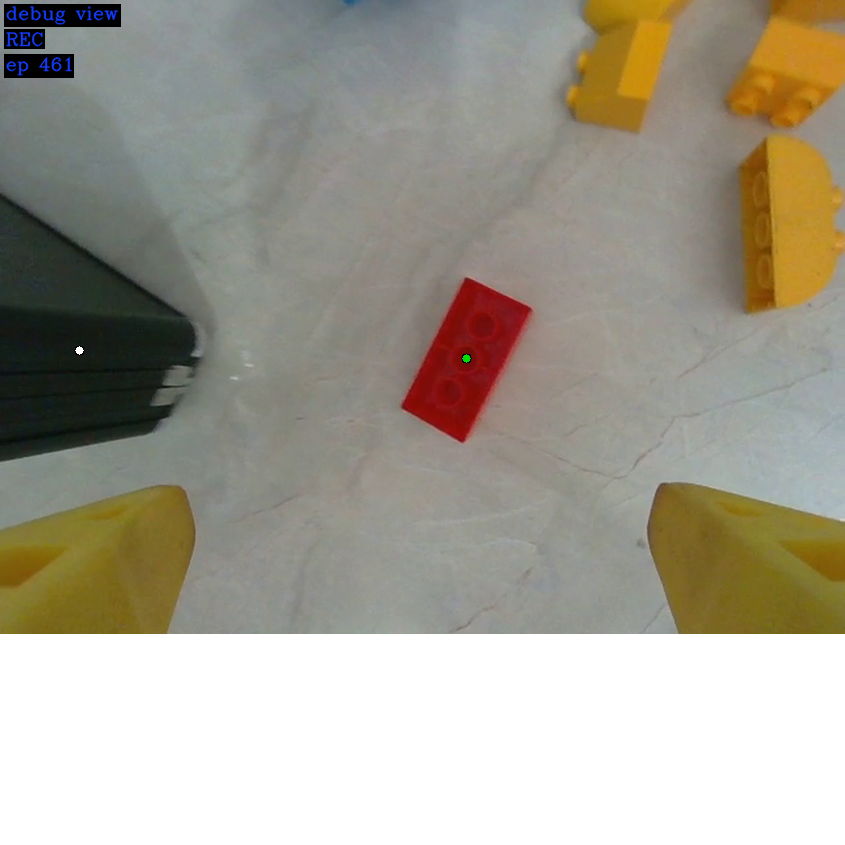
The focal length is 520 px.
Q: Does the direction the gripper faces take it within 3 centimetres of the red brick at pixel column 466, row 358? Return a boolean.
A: false
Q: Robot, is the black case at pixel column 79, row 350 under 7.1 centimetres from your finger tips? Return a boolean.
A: false
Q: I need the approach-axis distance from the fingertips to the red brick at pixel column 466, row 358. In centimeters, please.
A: 12.1 centimetres
